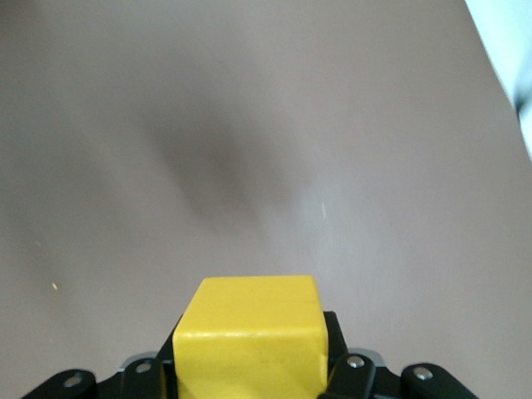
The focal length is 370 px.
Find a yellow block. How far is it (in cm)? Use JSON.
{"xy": [252, 334], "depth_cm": 11.9}
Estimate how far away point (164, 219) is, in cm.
35.3
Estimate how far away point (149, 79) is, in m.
0.343
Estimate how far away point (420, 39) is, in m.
0.346
